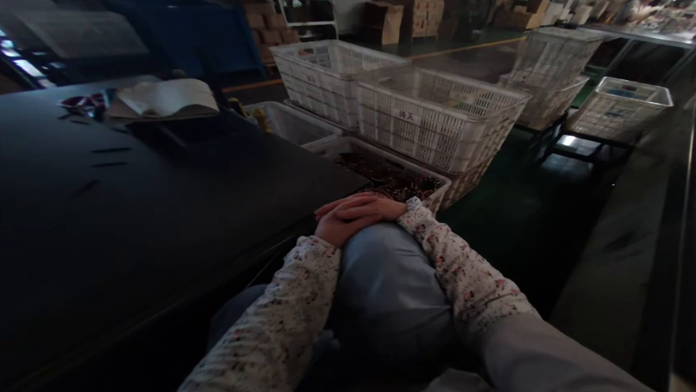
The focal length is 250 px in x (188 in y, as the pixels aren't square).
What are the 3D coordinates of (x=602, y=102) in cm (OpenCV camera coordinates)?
(158.9, -79.7, 130.0)

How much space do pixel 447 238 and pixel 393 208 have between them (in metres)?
0.094

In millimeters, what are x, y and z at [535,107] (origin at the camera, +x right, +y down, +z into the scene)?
(1134, -722, 1343)

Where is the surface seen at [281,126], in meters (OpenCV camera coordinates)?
(-0.347, -0.517, 1.553)

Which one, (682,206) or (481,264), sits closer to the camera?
(481,264)

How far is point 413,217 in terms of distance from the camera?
1.113 ft

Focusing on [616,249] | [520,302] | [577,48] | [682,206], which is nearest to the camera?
[520,302]

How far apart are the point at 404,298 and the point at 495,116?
801mm

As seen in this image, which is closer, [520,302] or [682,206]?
[520,302]

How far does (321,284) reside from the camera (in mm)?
312

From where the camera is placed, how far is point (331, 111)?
1.247 metres

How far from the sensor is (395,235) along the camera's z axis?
0.318 meters

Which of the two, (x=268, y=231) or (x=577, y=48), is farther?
(x=577, y=48)

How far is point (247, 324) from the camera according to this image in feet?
0.904

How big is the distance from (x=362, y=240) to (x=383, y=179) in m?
0.777

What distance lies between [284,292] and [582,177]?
203.8 centimetres

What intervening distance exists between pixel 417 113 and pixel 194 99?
611mm

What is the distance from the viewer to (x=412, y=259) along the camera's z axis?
0.294 meters

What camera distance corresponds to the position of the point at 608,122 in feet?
4.302

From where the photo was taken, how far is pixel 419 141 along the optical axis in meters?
0.945

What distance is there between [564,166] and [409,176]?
1502 mm

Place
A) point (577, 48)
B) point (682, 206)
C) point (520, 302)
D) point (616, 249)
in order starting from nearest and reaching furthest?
point (520, 302), point (682, 206), point (616, 249), point (577, 48)

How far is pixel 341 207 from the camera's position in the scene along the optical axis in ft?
1.169
